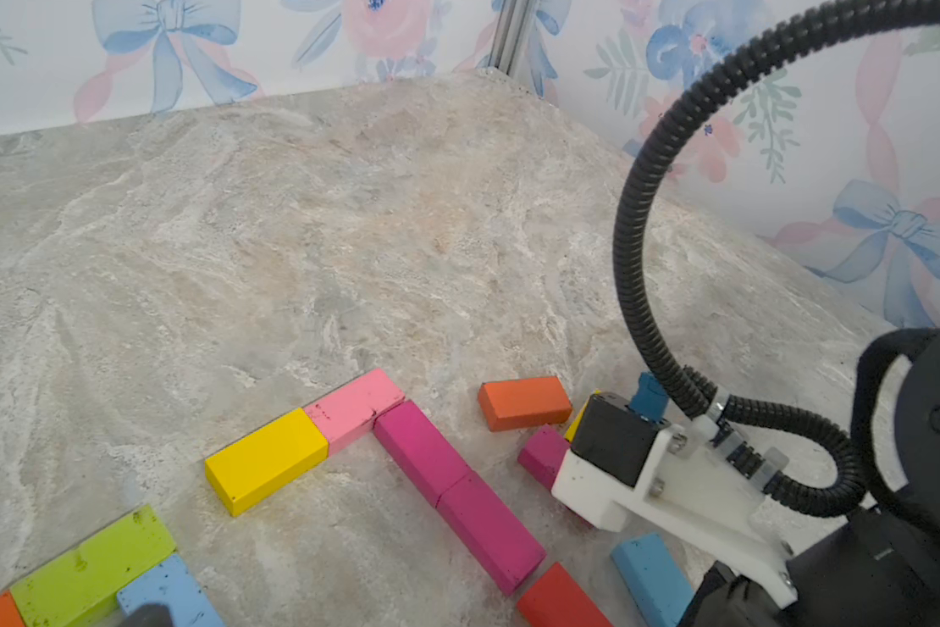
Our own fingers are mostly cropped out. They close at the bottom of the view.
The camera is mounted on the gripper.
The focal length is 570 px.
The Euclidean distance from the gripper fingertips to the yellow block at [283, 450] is 24 centimeters.
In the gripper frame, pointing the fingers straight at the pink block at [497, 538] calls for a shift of 3 centimeters right and 16 centimeters down.
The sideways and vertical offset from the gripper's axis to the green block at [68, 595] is 16 centimeters left and 13 centimeters down.
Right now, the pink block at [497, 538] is 22 centimeters from the gripper tips.
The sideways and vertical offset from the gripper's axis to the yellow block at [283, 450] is 9 centimeters left and 12 centimeters down.
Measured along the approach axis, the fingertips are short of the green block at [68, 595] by 10 centimeters.
